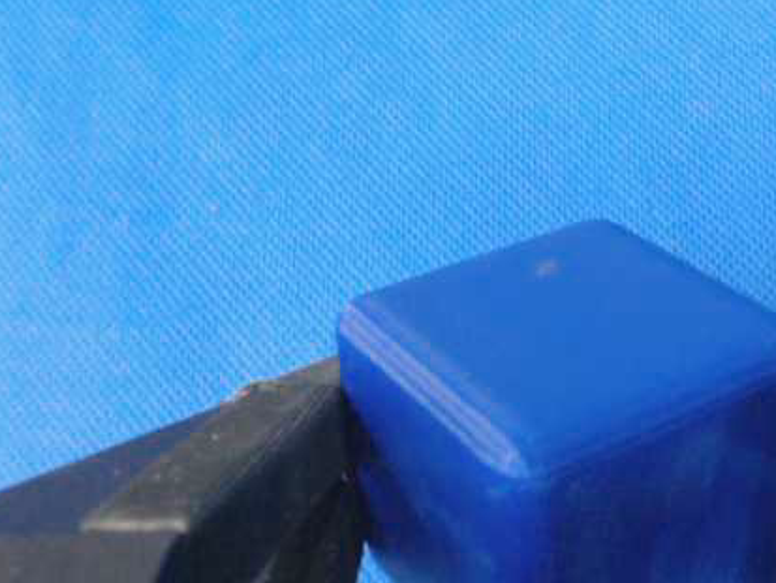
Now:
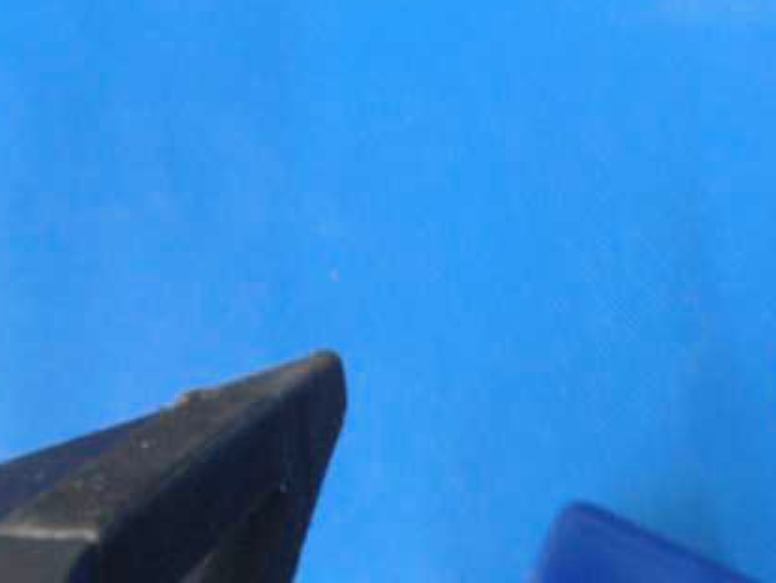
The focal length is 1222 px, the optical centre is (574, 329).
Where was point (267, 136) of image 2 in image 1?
[150, 32]
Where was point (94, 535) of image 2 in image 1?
on the gripper
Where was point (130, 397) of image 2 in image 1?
out of view
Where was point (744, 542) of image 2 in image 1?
hidden
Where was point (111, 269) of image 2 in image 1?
out of view
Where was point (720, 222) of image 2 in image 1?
[714, 142]
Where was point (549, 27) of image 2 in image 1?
out of view
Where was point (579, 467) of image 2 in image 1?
hidden
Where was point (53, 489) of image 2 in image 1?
on the gripper
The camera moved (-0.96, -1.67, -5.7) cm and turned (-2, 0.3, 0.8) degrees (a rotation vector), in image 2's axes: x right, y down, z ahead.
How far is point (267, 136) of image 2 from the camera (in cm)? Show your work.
Same point in image 1: (150, 32)
Lens distortion: small
With the camera's turn undone = (150, 32) rotated by (2, -0.3, -0.8) degrees = (134, -8)
Parallax in y = -8 - 136 = -144 px
Pixels from centre = -8 - 329 = -337 px
Depth = (focal length × move down - pixels from centre × move ahead) / parallax = (1222 × (-1.67) - (-337) × (-5.7)) / (-144) = (-2040.74 - 1920.9) / (-144) = -3961.64 / (-144) = 27.5 cm
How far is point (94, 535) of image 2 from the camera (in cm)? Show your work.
Same point in image 1: it moves with the camera, so can't triangulate
Depth ≈ 8.7 cm
